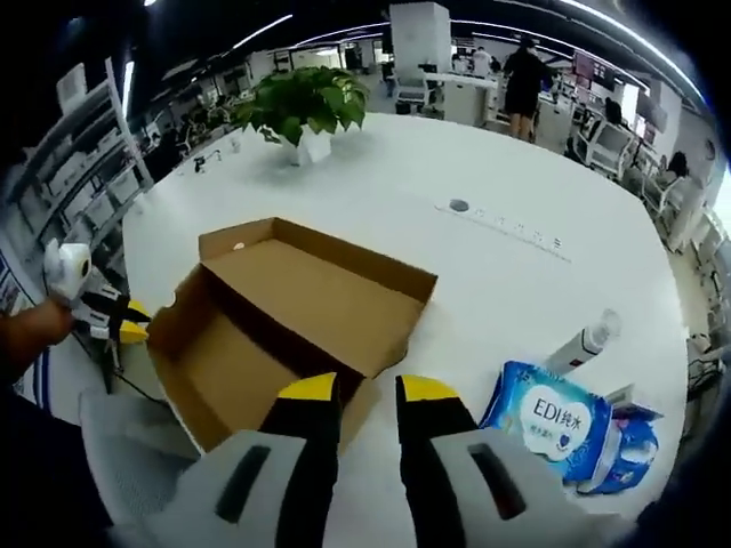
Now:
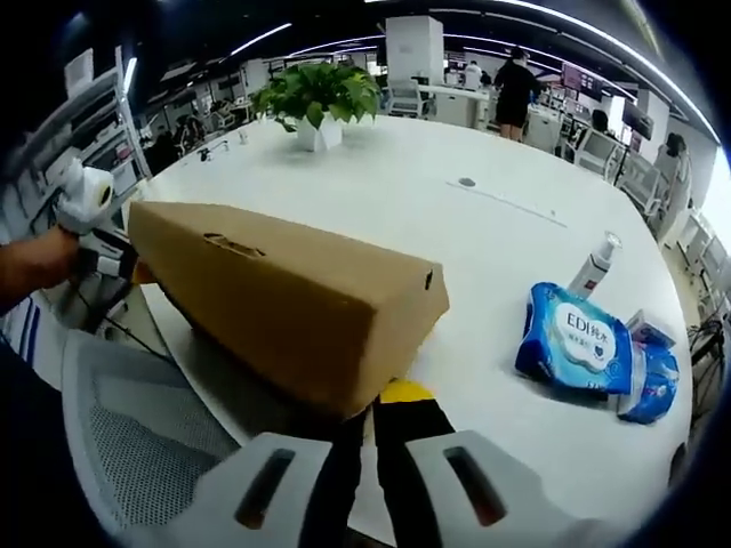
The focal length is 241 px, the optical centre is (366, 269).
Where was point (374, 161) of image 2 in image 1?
[359, 178]
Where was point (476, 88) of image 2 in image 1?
[486, 75]
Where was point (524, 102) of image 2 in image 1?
[534, 93]
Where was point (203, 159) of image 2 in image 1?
[197, 170]
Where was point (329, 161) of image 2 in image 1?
[314, 177]
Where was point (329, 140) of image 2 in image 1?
[315, 153]
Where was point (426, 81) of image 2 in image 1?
[434, 69]
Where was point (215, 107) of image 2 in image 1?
[220, 102]
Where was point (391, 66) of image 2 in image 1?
[397, 54]
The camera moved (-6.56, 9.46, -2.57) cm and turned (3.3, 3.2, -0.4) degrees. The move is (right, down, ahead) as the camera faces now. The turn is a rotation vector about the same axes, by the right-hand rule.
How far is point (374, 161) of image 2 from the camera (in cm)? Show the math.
Match in image 1: (359, 178)
Lens distortion: too large to triangulate
Depth ≈ 58.1 cm
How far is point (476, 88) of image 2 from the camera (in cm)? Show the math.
Match in image 1: (486, 75)
Lens distortion: too large to triangulate
Depth ≈ 362.5 cm
